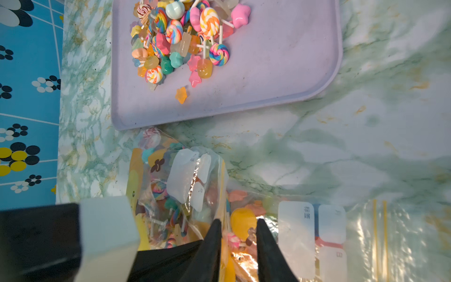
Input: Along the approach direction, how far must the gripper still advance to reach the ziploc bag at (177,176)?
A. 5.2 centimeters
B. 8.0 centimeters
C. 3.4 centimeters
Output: B. 8.0 centimeters
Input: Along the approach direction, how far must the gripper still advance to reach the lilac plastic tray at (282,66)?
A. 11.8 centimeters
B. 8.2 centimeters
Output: A. 11.8 centimeters
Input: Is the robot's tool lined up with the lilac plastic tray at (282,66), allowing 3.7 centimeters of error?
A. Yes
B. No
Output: B. No
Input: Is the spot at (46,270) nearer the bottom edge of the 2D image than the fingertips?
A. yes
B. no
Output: A. yes
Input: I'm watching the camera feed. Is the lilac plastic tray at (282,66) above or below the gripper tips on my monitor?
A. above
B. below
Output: A. above
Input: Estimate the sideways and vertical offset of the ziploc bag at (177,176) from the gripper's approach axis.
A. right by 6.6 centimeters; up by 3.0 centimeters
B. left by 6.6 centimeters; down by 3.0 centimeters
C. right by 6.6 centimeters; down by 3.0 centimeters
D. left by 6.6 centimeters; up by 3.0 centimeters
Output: B. left by 6.6 centimeters; down by 3.0 centimeters
